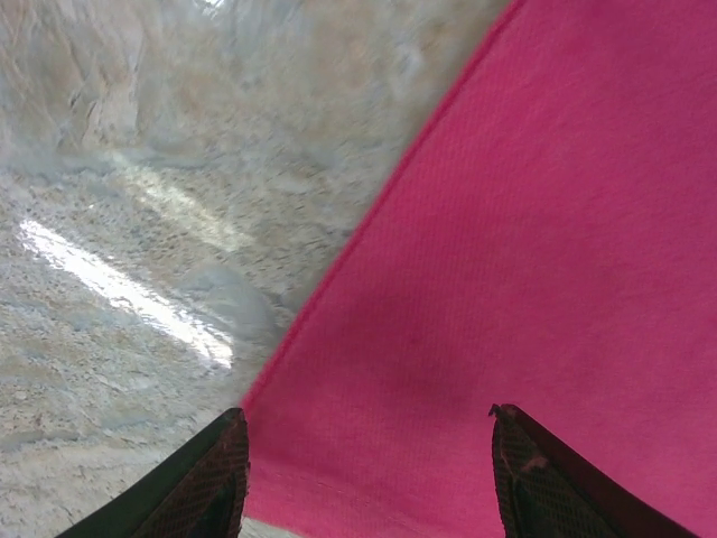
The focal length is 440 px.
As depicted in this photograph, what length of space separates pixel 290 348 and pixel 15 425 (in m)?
0.072

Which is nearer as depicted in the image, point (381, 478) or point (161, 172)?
point (161, 172)

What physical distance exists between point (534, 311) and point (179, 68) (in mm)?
97

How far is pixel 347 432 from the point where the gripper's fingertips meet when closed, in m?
0.020

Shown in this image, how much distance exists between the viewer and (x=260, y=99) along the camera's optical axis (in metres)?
0.093

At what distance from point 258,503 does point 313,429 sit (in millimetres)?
27

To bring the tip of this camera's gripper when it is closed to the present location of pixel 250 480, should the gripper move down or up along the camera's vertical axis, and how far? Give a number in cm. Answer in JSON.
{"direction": "down", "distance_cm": 2.0}

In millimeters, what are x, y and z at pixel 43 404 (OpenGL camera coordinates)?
(-79, -33, -108)

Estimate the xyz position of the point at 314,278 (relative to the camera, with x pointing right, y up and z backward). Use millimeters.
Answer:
(-11, -2, -103)

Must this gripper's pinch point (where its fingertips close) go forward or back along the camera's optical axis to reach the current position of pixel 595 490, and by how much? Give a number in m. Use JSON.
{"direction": "back", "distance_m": 0.035}

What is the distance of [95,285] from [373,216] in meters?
0.066

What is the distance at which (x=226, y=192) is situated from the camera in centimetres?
9.7

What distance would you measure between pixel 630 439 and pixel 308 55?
128mm

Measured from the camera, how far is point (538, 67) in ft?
0.306

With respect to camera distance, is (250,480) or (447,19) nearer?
(447,19)

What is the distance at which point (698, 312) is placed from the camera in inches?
4.34

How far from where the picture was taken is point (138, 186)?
0.096m

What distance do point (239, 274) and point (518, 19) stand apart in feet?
0.268

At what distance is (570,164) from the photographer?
0.099 meters

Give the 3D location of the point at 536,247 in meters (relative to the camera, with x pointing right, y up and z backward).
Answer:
(0.041, 0.005, -0.104)

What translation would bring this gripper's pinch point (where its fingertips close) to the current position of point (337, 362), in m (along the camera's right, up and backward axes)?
(-0.008, 0.012, -0.013)

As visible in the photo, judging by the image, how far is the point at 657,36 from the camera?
0.305 ft

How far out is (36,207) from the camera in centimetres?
9.6

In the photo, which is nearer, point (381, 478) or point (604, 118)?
point (604, 118)

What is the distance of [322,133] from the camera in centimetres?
9.5
